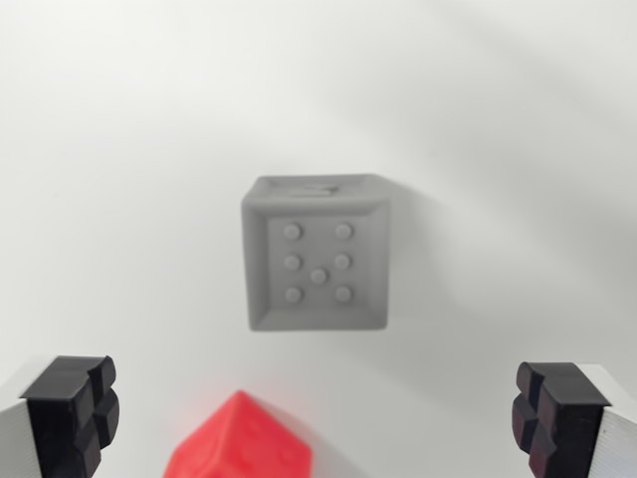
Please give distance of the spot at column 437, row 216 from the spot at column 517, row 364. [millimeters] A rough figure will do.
91
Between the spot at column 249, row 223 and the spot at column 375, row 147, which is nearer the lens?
spot at column 249, row 223
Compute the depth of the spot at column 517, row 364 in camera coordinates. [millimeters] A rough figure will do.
262
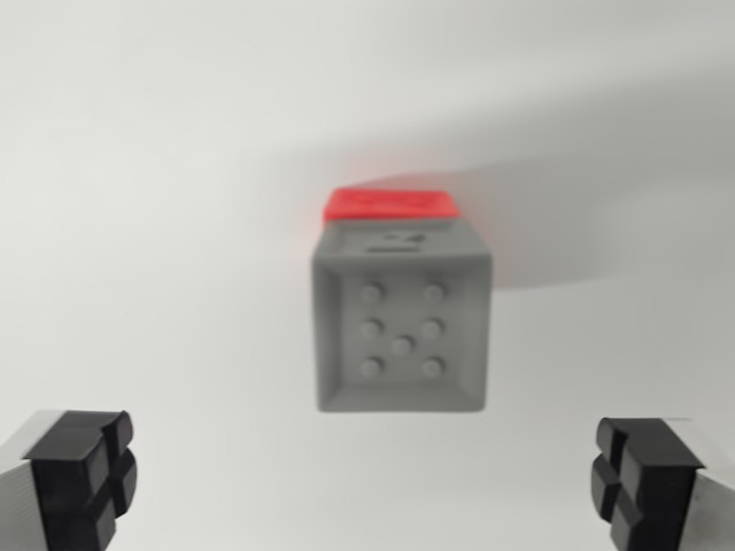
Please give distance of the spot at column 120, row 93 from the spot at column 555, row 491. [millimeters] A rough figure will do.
299
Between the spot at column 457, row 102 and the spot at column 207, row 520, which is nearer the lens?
spot at column 457, row 102
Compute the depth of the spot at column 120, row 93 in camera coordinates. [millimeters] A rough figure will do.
265
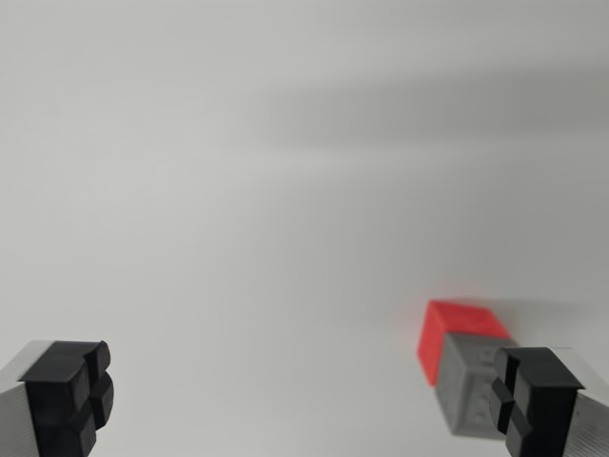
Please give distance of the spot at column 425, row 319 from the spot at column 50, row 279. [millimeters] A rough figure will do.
336
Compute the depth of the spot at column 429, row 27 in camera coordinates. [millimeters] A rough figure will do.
379
